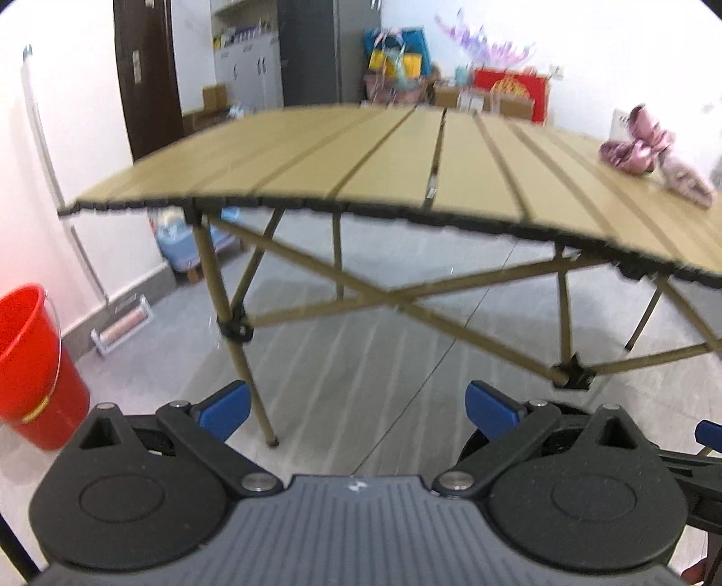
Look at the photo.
Say whether the grey tiled floor at (361, 343) is located less than 600 mm from the camera that shot this.
(1) No (2) Yes
(1)
Which is at less depth: pixel (141, 301) or the slatted folding table at (406, 153)?
(1) pixel (141, 301) (2) the slatted folding table at (406, 153)
(2)
Which is the more faraway one, pixel (228, 174) or pixel (514, 31)?
(1) pixel (228, 174) (2) pixel (514, 31)
(2)
Could you estimate how far pixel (589, 74) is from the camera?
(1) 922 mm (2) 1292 mm (3) 1811 mm
(2)
How far off is pixel (269, 358) from whoever took this picture?
(1) 1154 mm (2) 752 mm (3) 2723 mm (4) 1773 mm
(2)
How far apart, point to point, are the slatted folding table at (406, 153) and the grey tiled floor at (361, 343)?
(1) 393 mm (2) 552 mm
(2)
